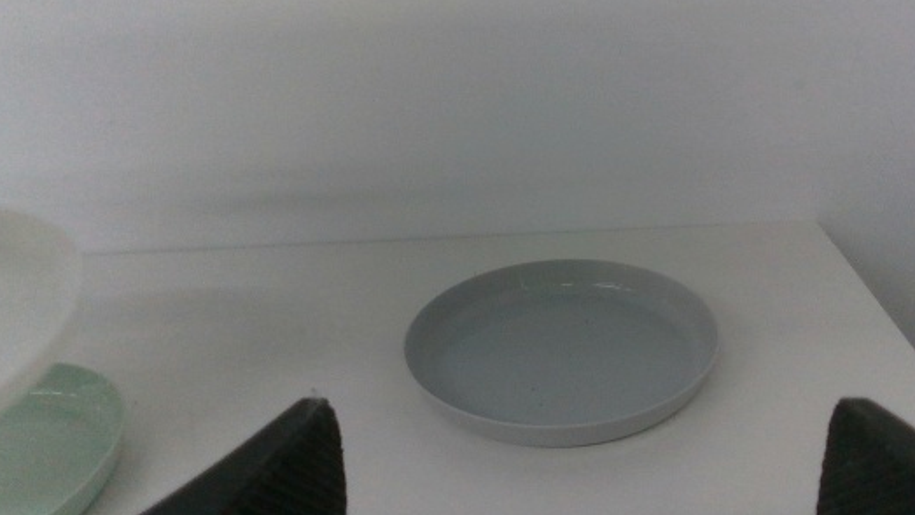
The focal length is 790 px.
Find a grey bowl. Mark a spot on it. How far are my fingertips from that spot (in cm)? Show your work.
Where the fingertips would meet: pixel (585, 458), depth: about 11.9 cm
Grey bowl: pixel (562, 347), depth: about 48.9 cm
Ahead = object depth - fingertip depth = 48.9 - 11.9 = 37.0 cm
Right of the fingertips: about 0.7 cm
Down from the fingertips: about 3.1 cm
Straight-line distance = sqrt(ahead^2 + right^2 + down^2) = sqrt(37.0^2 + 0.7^2 + 3.1^2) = 37.1 cm
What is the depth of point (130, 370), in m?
0.495
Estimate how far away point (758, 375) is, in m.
0.462
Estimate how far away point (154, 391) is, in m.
0.474
